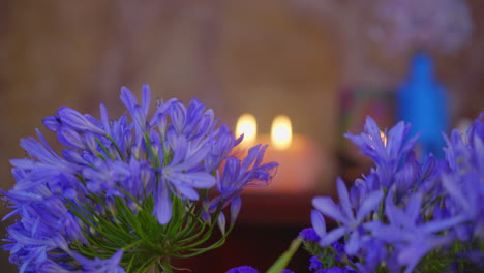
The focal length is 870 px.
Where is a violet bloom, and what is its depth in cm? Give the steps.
Position in the image: (343, 217)
Edges: (320, 236), (381, 191)
Span in pixels = sqrt((381 - 320)**2 + (236 - 191)**2) = 76 px
Actual span ~ 4.1 cm
Depth = focal length * actual span / span in pixels = 870 * 4.1 / 76 = 46.9 cm
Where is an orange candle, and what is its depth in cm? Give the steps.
Position in the image: (290, 159)
Edges: (278, 116), (299, 192)
Span in pixels = sqrt((299 - 278)**2 + (192 - 116)**2) = 79 px
Actual span ~ 10.1 cm
Depth = focal length * actual span / span in pixels = 870 * 10.1 / 79 = 111.2 cm
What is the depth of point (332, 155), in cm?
133.0
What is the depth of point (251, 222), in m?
1.050
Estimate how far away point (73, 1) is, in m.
1.352
